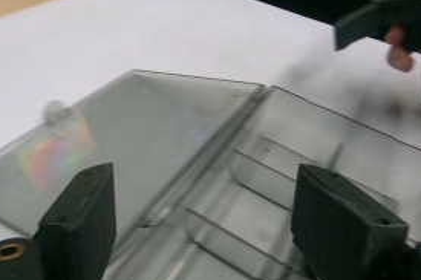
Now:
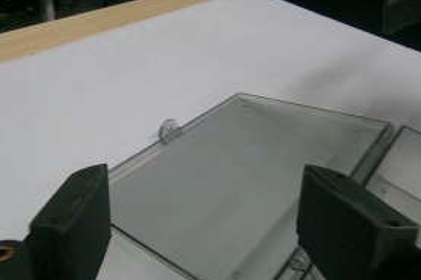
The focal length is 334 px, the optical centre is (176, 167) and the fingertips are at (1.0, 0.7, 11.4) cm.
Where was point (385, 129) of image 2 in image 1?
[256, 90]
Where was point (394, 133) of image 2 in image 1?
[262, 93]
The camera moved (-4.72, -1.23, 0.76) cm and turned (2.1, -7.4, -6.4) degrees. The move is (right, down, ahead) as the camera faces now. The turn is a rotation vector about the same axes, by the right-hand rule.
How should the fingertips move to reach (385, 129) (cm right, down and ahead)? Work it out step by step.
Same point in image 1: (256, 90)
Lens distortion: small
Without the rotation = (256, 90) rotated by (-2.1, 7.4, 6.4) degrees = (310, 112)
Parallax in x = 310 − 385 = -75 px
Pixels from centre = 310 − 176 = 134 px
Depth = (focal length × move right − pixels from centre × move ahead) ÷ parallax = (334 × (-4.72) − 134 × 0.76) ÷ (-75) = (-1576.48 − 101.84) ÷ (-75) = -1678.32 ÷ (-75) = 22.4 cm
Right of the camera ≈ 14.2 cm
Down from the camera ≈ -2.6 cm
Offset = (right, down, depth) − fingertips = (14.2, -2.6, 22.4) − (1.0, 0.7, 11.4) = (13.2, -3.3, 11.0) cm
Between the fingers? no
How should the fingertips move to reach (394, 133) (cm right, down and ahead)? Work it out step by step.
Same point in image 1: (262, 93)
Lens distortion: small
Without the rotation = (262, 93) rotated by (-2.1, 7.4, 6.4) degrees = (316, 116)
Parallax in x = 316 − 394 = -78 px
Pixels from centre = 316 − 176 = 140 px
Depth = (focal length × move right − pixels from centre × move ahead) ÷ parallax = (334 × (-4.72) − 140 × 0.76) ÷ (-78) = (-1576.48 − 106.4) ÷ (-78) = -1682.88 ÷ (-78) = 21.6 cm
Right of the camera = (x − centre x) × depth ÷ focal length = (394 − 176) × 21.6 ÷ 334 = 14.1 cm
Down from the camera = (y − centre y) × depth ÷ focal length = (133 − 167) × 21.6 ÷ 334 = -2.2 cm
Offset = (right, down, depth) − fingertips = (14.1, -2.2, 21.6) − (1.0, 0.7, 11.4) = (13.1, -2.9, 10.2) cm
Between the fingers? no
